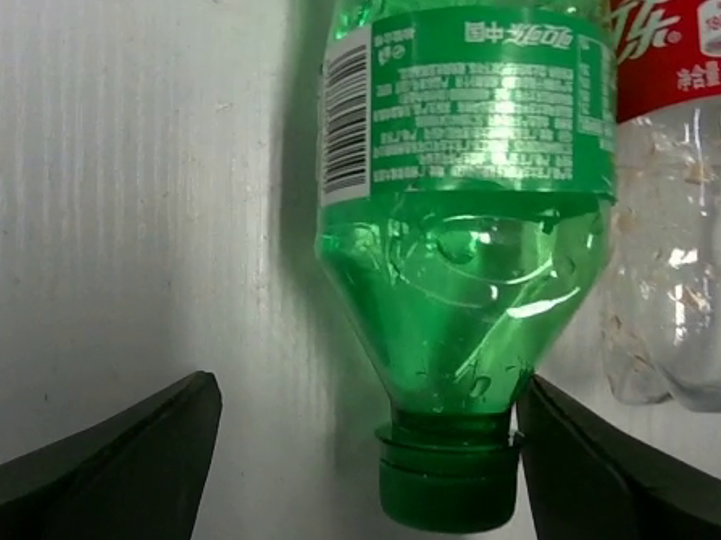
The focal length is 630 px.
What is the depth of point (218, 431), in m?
0.154
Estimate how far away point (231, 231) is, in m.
0.152
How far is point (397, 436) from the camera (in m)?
0.130
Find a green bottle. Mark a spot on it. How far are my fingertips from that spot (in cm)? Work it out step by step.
Where the fingertips would meet: pixel (365, 389), depth ≈ 14.9 cm
Green bottle: pixel (468, 76), depth ≈ 10.4 cm
Ahead = object depth - fingertip depth = 10.4 - 14.9 = -4.5 cm
Right of the fingertips ≈ 1.9 cm
Down from the fingertips ≈ -5.6 cm
Distance = sqrt(ahead^2 + right^2 + down^2) = sqrt((-4.5)^2 + 1.9^2 + (-5.6)^2) = 7.4 cm
